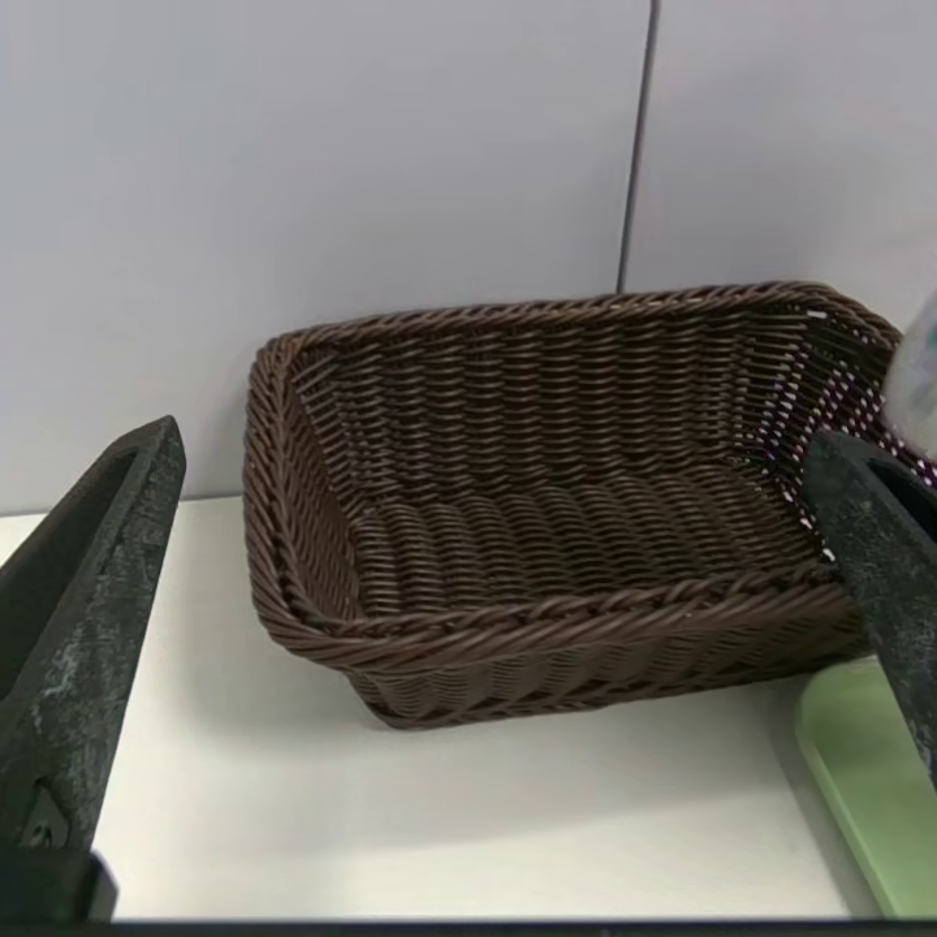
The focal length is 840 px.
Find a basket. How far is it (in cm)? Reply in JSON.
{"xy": [508, 519], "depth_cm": 43.5}
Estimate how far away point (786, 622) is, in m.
0.307
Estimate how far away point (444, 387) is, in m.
0.420
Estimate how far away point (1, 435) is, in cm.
43.6
